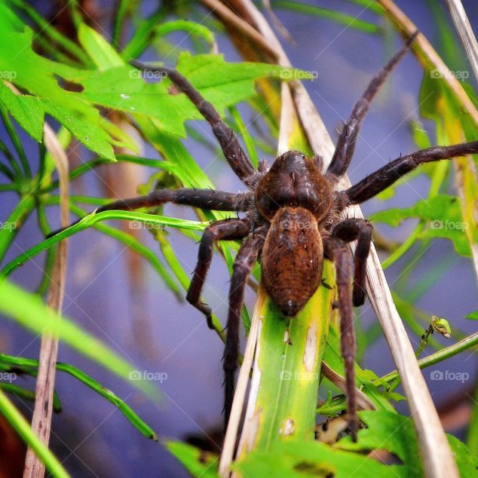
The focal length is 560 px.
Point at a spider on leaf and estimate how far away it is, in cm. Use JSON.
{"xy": [292, 224], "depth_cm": 6.8}
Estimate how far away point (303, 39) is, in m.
0.105
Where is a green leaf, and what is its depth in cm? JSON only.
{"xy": [166, 96], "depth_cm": 7.2}
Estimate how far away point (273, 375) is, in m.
0.058
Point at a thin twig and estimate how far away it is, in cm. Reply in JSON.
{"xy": [53, 304], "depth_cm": 7.2}
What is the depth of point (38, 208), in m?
0.082
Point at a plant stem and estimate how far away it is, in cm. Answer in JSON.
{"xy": [445, 353], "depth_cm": 7.0}
